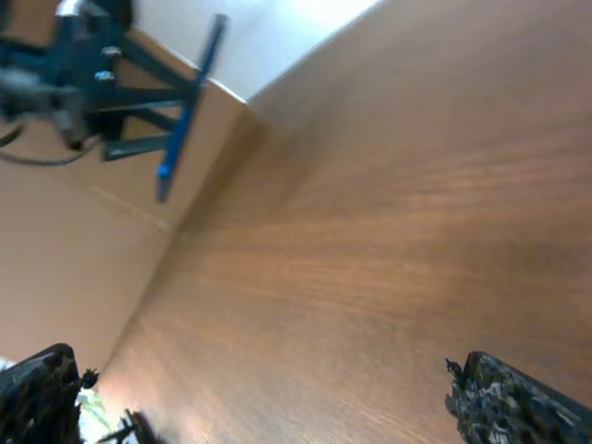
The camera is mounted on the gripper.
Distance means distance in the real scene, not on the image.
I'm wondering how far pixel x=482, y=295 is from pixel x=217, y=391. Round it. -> Around 12 inches.
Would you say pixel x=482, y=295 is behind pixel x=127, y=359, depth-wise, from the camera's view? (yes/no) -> no
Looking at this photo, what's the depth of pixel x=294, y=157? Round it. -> I'd estimate 23 inches.
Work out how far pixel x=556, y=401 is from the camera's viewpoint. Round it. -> Estimated at 3 inches.
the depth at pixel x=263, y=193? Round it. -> Roughly 24 inches.
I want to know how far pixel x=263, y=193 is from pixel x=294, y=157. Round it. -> Just about 3 inches.
